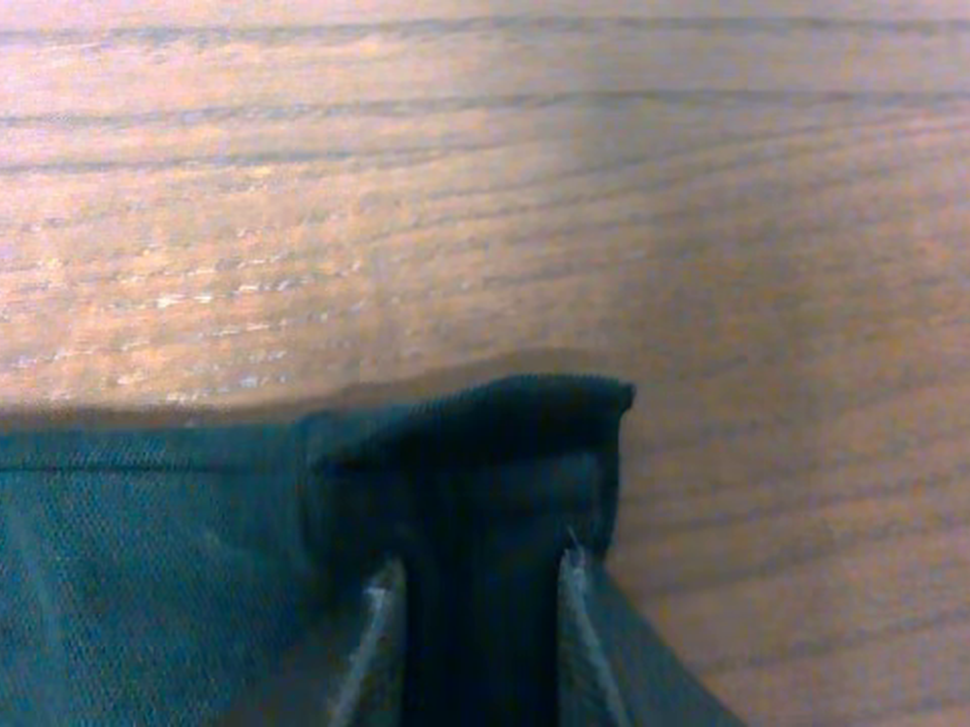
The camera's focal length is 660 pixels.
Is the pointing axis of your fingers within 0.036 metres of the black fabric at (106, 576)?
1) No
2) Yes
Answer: 1) No
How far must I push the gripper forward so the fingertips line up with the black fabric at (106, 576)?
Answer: 0.005 metres
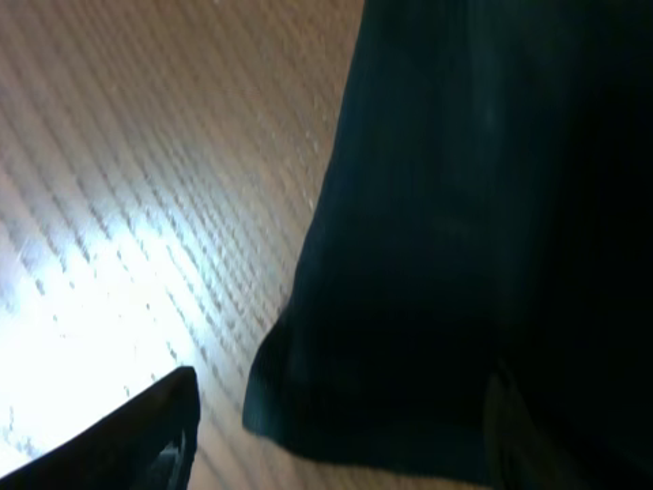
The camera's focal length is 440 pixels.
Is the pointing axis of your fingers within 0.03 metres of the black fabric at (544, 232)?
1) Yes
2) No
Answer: 2) No
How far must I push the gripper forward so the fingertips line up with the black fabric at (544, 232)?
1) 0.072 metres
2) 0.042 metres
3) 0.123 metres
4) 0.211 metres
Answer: 2) 0.042 metres
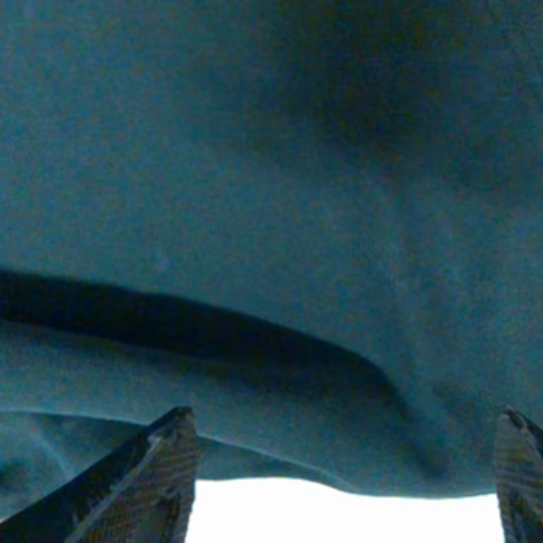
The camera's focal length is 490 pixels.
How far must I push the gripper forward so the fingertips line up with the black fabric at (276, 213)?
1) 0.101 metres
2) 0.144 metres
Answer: 1) 0.101 metres
